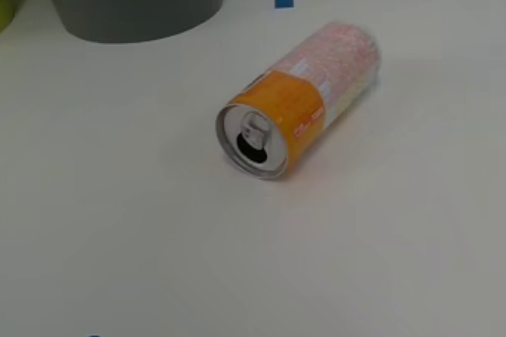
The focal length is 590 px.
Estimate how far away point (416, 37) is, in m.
0.50
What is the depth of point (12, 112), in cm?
43.7
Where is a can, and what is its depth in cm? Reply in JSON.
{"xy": [275, 120], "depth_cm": 33.2}
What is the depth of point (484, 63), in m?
0.46
